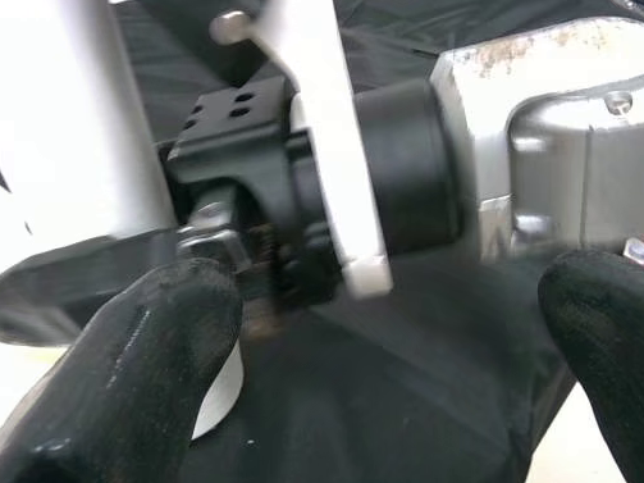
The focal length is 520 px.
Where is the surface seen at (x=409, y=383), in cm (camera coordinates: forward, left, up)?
(19.7, -3.3, -5.4)

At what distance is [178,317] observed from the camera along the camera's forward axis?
78 millimetres

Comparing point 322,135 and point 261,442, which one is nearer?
point 322,135

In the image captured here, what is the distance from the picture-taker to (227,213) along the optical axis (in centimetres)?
11.6

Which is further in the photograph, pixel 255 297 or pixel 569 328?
pixel 255 297

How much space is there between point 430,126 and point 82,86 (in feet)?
0.26

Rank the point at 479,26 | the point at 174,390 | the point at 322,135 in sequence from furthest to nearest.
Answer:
the point at 479,26 > the point at 322,135 > the point at 174,390

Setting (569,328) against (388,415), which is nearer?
(569,328)

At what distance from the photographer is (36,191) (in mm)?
127

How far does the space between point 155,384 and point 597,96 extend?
10.3 cm

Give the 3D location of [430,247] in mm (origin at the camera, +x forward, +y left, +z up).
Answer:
(129, -27, -2)

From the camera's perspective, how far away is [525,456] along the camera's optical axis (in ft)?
0.57

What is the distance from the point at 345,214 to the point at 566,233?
0.05 meters

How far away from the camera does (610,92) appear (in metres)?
0.11

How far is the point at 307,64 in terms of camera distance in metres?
0.10

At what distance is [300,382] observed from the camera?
0.659 ft

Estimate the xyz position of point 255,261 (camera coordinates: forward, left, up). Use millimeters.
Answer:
(122, 15, -5)

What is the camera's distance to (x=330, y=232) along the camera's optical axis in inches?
4.68

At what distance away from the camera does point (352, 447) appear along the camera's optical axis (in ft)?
0.59

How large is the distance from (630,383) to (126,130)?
114mm

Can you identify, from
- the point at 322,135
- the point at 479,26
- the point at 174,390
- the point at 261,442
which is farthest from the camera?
the point at 479,26

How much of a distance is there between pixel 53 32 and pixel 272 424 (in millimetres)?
139
